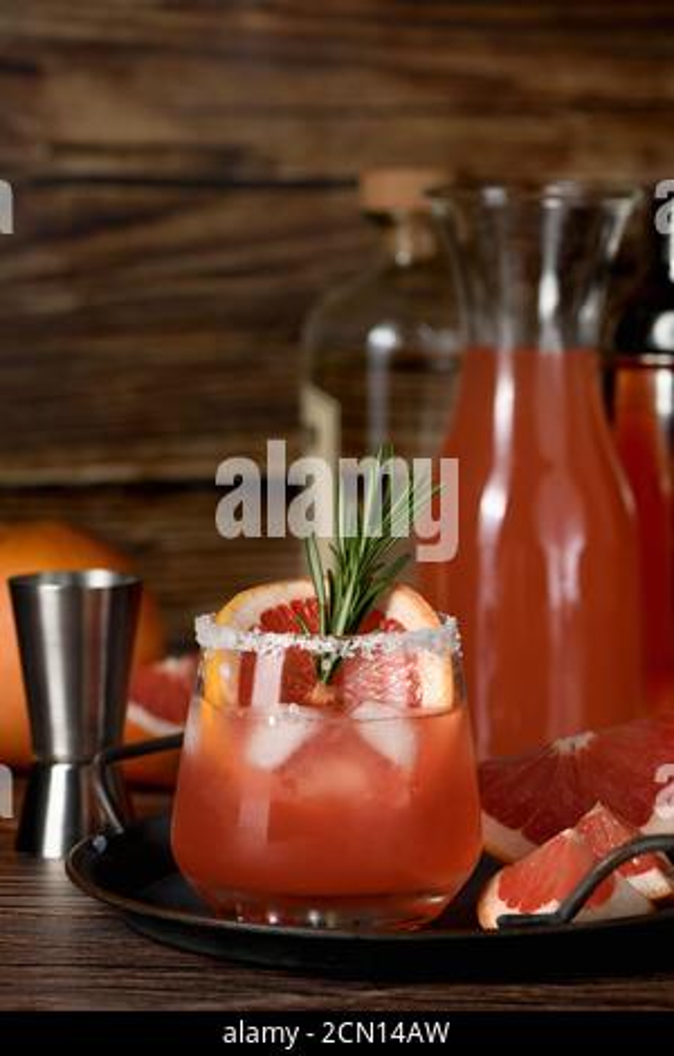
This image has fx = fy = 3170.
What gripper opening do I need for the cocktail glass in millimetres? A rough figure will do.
93 millimetres
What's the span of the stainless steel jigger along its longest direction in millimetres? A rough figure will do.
103 millimetres
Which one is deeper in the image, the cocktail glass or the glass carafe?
the glass carafe
